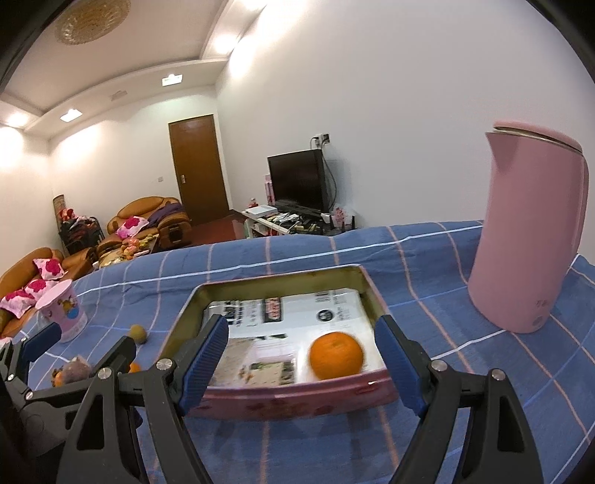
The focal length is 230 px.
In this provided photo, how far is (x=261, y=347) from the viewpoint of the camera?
0.723 ft

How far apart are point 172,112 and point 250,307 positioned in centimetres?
453.1

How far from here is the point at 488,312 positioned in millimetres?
190

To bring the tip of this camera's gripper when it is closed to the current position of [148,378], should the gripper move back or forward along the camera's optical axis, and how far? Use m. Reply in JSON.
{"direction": "back", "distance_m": 0.069}

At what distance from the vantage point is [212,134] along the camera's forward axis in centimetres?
364.8

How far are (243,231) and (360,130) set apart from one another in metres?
2.465

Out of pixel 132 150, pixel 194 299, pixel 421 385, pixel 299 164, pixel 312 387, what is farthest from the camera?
pixel 132 150

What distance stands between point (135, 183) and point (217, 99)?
2.152 m

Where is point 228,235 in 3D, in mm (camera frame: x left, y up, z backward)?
(1032, 296, -3200)

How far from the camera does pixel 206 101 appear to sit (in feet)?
11.031

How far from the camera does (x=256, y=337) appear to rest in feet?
0.770

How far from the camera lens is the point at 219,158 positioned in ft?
12.703

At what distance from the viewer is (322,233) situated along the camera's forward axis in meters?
1.391

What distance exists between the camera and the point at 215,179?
3975 millimetres

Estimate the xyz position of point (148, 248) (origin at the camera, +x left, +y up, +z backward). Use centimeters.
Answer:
(135.6, 7.3, -172.4)

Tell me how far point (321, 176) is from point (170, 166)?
3.341 meters

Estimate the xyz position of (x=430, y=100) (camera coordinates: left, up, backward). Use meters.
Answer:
(-0.613, 0.734, -0.762)

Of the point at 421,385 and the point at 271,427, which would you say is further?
the point at 271,427

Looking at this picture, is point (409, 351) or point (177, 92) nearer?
point (409, 351)

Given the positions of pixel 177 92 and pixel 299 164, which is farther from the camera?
pixel 177 92

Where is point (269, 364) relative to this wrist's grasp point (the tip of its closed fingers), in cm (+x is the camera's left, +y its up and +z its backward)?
(3.0, -6.6, -7.0)

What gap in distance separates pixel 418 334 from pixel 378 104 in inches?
50.36

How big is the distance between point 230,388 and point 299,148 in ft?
6.465

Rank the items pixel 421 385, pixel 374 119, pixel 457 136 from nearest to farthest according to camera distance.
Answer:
pixel 421 385, pixel 457 136, pixel 374 119

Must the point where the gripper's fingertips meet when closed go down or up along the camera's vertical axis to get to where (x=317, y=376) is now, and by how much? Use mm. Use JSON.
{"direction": "down", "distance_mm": 57}

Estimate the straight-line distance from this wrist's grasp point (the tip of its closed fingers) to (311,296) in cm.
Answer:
14.8

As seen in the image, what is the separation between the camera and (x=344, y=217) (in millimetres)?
1446
